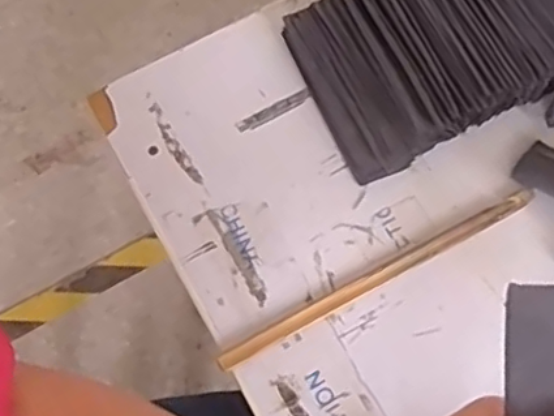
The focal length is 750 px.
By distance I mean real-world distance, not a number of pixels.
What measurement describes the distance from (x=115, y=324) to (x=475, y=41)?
35.27 inches

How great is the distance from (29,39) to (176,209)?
111.7 centimetres

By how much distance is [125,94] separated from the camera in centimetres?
61.4

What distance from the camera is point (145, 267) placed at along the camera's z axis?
1.363m

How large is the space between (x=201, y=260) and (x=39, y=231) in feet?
2.940

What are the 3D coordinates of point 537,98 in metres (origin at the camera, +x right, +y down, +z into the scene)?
(0.210, -0.088, 0.616)

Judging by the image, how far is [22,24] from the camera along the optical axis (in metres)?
1.562

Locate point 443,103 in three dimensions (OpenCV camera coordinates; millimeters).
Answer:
(126, -79, 575)

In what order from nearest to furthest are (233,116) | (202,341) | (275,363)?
(275,363)
(233,116)
(202,341)

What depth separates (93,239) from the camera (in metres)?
1.386

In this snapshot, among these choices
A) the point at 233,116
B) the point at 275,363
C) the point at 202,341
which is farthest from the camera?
the point at 202,341

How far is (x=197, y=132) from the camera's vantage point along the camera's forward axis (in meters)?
0.608

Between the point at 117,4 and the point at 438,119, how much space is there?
1158mm

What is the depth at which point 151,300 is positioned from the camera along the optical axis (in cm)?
131.5

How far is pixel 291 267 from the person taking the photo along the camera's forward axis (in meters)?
0.570

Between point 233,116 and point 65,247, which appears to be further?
point 65,247

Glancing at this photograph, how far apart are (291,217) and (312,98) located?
0.104 meters

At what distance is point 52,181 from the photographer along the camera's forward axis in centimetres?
142.6

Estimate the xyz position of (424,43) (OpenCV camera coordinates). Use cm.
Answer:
(11.4, -12.7, 58.8)

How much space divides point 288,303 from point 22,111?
3.563 ft

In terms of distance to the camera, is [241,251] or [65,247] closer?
[241,251]

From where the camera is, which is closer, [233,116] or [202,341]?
[233,116]

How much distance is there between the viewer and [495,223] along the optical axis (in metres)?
0.581
